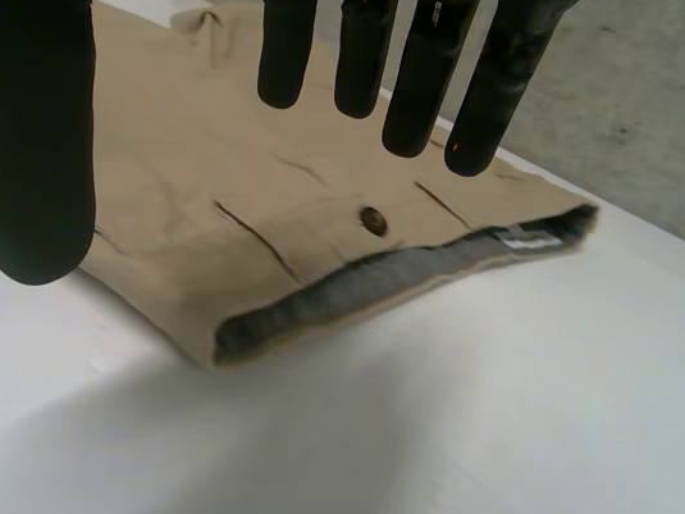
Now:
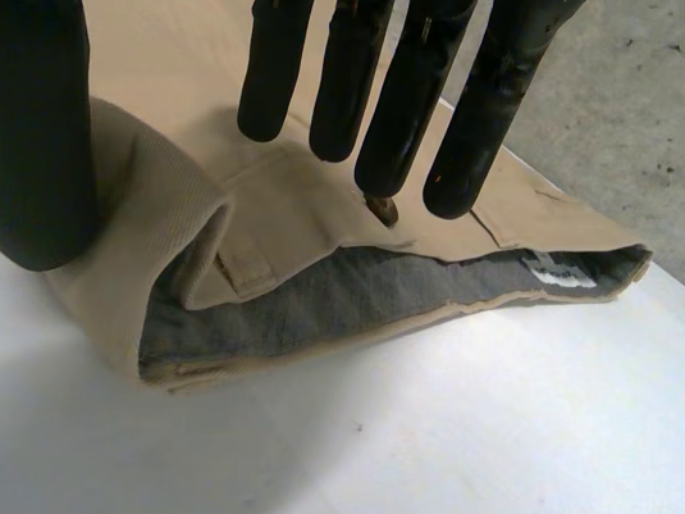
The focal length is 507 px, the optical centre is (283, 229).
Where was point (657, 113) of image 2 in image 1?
[602, 85]
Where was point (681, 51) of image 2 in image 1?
[610, 31]
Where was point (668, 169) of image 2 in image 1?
[622, 130]
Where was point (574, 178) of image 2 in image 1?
[545, 153]
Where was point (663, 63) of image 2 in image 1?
[597, 43]
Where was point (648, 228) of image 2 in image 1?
[617, 184]
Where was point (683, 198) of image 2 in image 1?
[639, 152]
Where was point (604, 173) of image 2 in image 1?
[570, 144]
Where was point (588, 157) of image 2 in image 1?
[553, 132]
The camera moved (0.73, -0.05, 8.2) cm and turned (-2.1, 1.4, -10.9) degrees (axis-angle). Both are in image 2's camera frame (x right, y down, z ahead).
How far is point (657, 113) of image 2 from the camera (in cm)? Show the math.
Same point in image 1: (602, 85)
Lens distortion: small
Corrected for the turn = (602, 85) rotated by (2.1, -1.4, 10.9) degrees = (611, 129)
Parallax in x = 611 − 657 = -46 px
Pixels from centre = 611 − 283 = 328 px
Depth = (focal length × move right − pixels from centre × move ahead) / parallax = (507 × 0.73 − 328 × 8.2) / (-46) = (370.11 − 2689.6) / (-46) = -2319.49 / (-46) = 50.4 cm
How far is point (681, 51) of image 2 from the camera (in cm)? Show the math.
Same point in image 1: (610, 31)
Lens distortion: small
Corrected for the turn = (610, 31) rotated by (2.1, -1.4, 10.9) degrees = (630, 77)
Parallax in x = 630 − 681 = -51 px
Pixels from centre = 630 − 283 = 347 px
Depth = (focal length × move right − pixels from centre × move ahead) / parallax = (507 × 0.73 − 347 × 8.2) / (-51) = (370.11 − 2845.4) / (-51) = -2475.29 / (-51) = 48.5 cm
